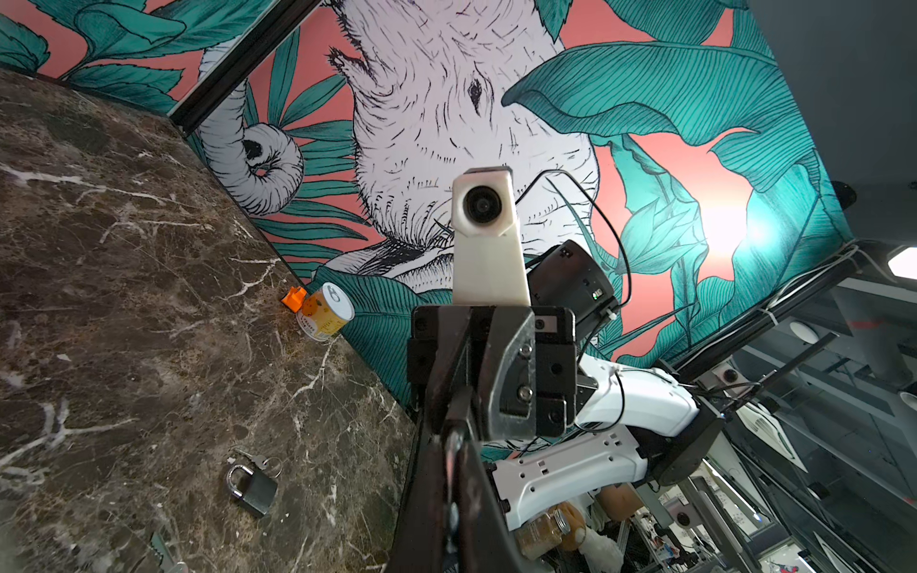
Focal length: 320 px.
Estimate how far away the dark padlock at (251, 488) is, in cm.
30.2
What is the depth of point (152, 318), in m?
0.340
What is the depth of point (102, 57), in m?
0.463
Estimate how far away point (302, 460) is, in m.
0.390
